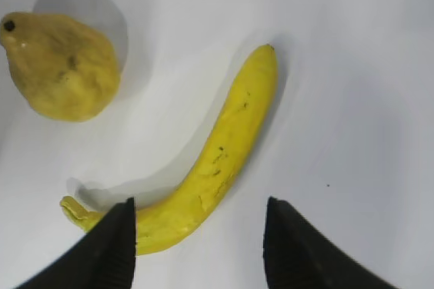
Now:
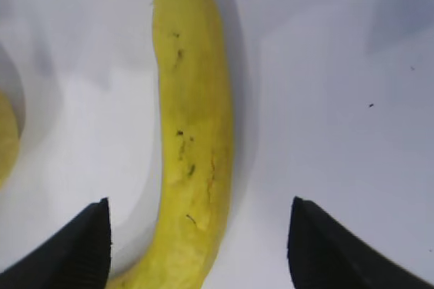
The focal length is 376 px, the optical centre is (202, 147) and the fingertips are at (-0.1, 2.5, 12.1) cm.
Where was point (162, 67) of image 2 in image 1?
[231, 107]
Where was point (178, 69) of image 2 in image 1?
[239, 113]
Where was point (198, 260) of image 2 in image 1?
[192, 225]
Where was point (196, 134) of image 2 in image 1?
[229, 154]
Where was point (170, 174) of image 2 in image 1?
[202, 168]
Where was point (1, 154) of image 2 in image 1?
[105, 101]
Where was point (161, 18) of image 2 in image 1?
[244, 79]
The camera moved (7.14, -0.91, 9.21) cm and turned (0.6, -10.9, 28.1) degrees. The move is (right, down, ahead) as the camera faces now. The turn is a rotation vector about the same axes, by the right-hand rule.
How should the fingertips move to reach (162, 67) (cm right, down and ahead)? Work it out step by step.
In image 1: (231, 107)
Lens distortion: small
Without the rotation = (231, 107) rotated by (-0.6, 10.9, -28.1) degrees = (280, 83)
Shift in x = 280 - 162 = 118 px
Pixels from centre = 280 - 202 = 78 px
Depth = (focal length * move right - pixels from centre * move ahead) / shift = (376 * 7.14 - 78 * 9.21) / 118 = (2684.64 - 718.38) / 118 = 1966.26 / 118 = 16.7 cm
Right of the camera = (x - centre x) * depth / focal length = (162 - 202) * 16.7 / 376 = -1.8 cm
Down from the camera = (y - centre y) * depth / focal length = (67 - 147) * 16.7 / 376 = -3.6 cm
Offset = (right, down, depth) - fingertips = (-1.8, -3.6, 16.7) - (-0.1, 2.5, 12.1) = (-1.7, -6.1, 4.6) cm
Is that point where the fingertips would close? no
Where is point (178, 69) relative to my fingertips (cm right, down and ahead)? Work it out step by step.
In image 1: (239, 113)
Lens distortion: small
Without the rotation = (239, 113) rotated by (-0.6, 10.9, -28.1) degrees = (290, 84)
Shift in x = 290 - 178 = 112 px
Pixels from centre = 290 - 202 = 88 px
Depth = (focal length * move right - pixels from centre * move ahead) / shift = (376 * 7.14 - 88 * 9.21) / 112 = (2684.64 - 810.48) / 112 = 1874.16 / 112 = 16.7 cm
Right of the camera = (x - centre x) * depth / focal length = (178 - 202) * 16.7 / 376 = -1.1 cm
Down from the camera = (y - centre y) * depth / focal length = (69 - 147) * 16.7 / 376 = -3.5 cm
Offset = (right, down, depth) - fingertips = (-1.1, -3.5, 16.7) - (-0.1, 2.5, 12.1) = (-1.0, -6.0, 4.6) cm
Is that point where the fingertips would close? no
